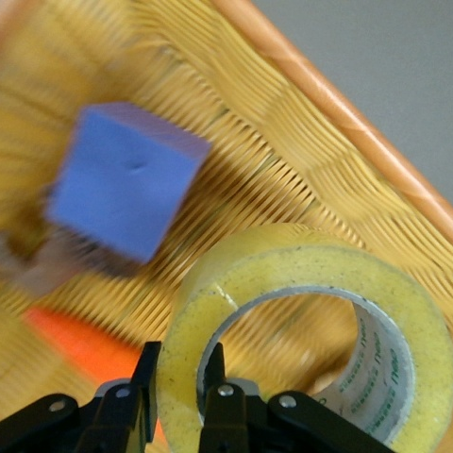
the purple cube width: 6.0 centimeters
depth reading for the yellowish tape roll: 14.6 centimeters
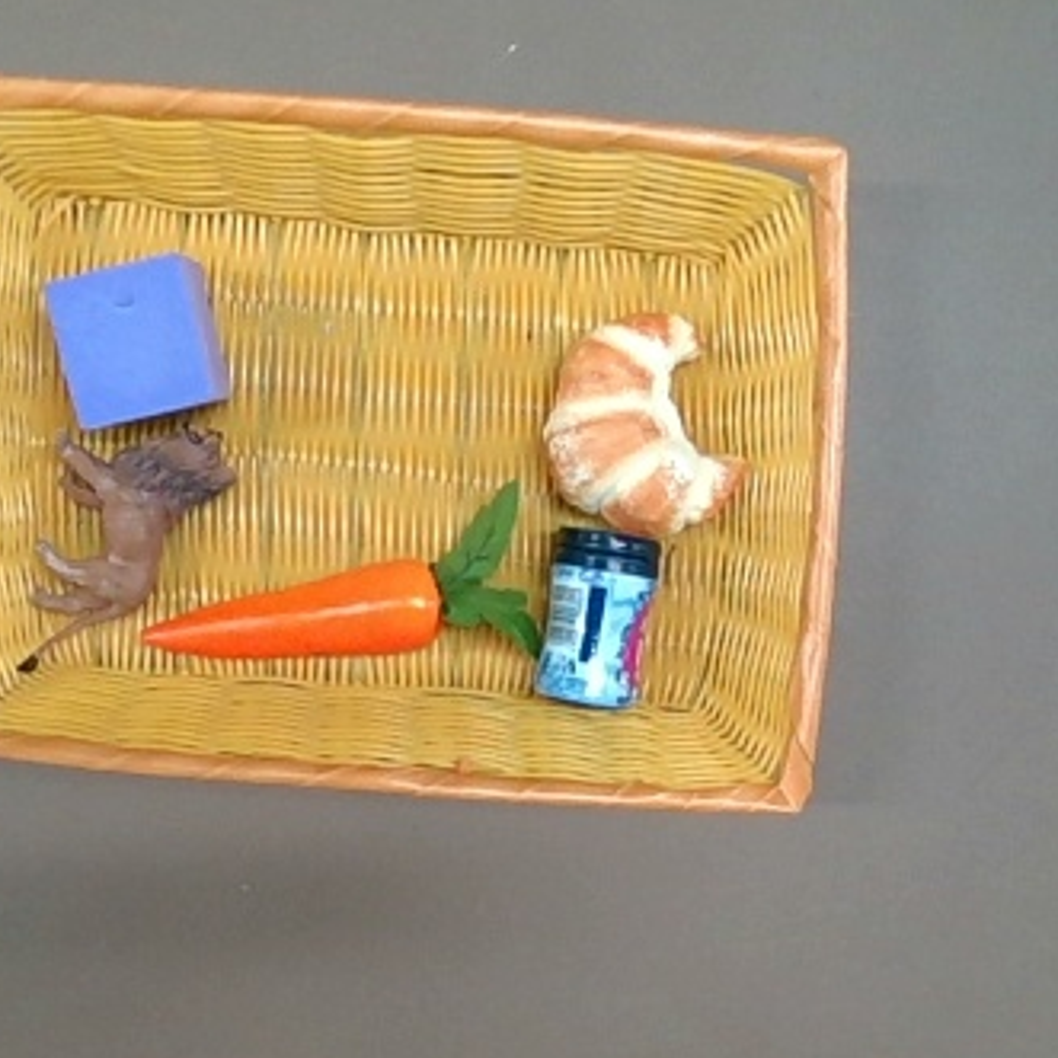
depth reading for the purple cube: 52.2 centimeters
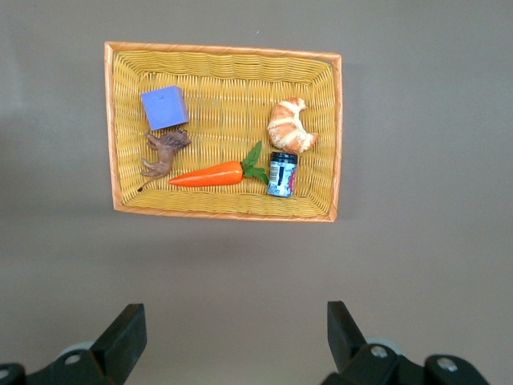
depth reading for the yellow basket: 57.8 centimeters
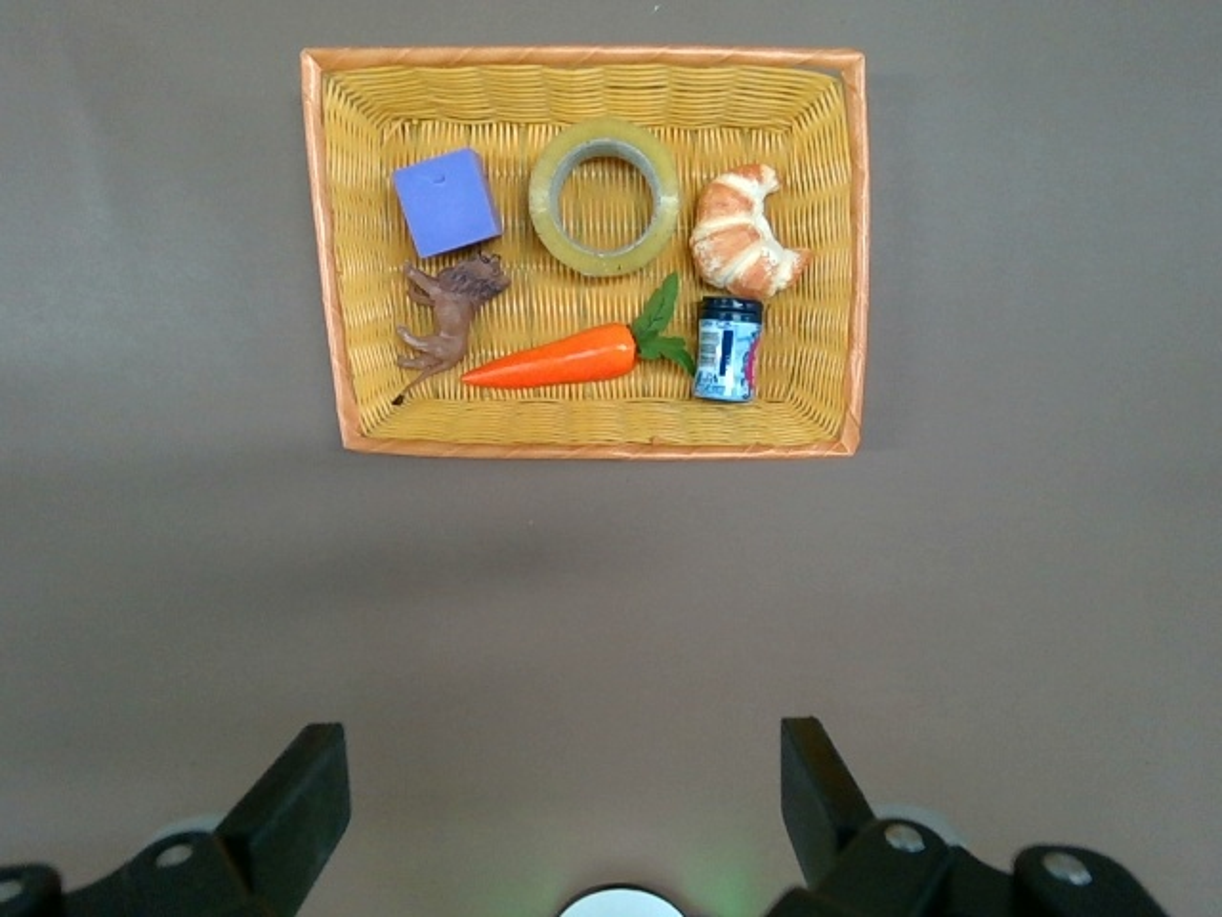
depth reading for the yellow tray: 55.5 centimeters
